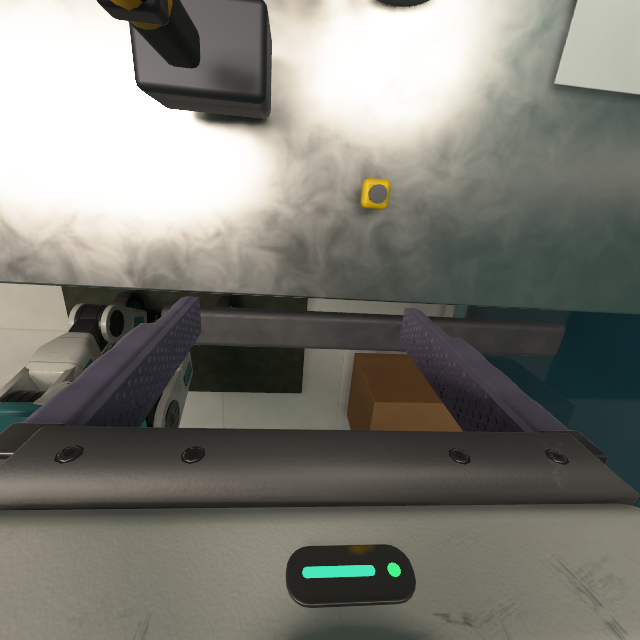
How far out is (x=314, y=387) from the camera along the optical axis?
5.467 feet

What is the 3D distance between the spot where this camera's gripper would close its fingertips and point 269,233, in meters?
0.29

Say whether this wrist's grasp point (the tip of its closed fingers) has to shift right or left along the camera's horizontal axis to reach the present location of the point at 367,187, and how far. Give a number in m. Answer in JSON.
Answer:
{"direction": "right", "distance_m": 0.072}

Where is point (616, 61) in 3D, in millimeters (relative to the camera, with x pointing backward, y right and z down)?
(-414, 381, -332)

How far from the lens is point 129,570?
4.6 centimetres

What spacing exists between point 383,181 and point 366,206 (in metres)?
0.04

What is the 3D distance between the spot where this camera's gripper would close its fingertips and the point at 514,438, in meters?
0.14

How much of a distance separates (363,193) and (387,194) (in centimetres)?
3.2

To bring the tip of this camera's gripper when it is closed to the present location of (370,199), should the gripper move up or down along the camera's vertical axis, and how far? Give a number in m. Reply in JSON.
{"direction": "up", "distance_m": 0.158}

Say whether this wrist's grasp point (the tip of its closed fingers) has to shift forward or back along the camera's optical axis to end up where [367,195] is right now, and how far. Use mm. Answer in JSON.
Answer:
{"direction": "forward", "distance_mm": 219}

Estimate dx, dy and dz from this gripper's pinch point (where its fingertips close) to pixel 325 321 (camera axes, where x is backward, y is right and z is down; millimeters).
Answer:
(-293, 19, 2)

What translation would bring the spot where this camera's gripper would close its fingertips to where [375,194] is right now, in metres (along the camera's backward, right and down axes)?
(-0.211, 0.082, -0.163)

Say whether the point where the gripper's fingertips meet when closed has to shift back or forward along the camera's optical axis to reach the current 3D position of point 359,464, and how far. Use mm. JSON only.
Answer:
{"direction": "back", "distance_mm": 139}

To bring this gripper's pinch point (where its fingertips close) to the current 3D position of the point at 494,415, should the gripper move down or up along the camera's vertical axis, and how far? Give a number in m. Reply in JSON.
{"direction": "down", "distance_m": 0.034}

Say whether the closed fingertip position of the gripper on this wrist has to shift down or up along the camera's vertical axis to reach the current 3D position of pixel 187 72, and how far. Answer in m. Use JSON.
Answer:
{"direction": "up", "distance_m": 0.225}

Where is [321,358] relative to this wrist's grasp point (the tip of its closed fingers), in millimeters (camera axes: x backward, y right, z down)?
(-1400, 18, 192)

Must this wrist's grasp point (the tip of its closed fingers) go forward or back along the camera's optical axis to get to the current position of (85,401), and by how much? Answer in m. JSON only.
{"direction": "back", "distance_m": 0.112}

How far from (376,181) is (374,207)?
0.03 meters

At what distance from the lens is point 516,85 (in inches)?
16.65

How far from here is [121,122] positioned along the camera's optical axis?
1.322 ft
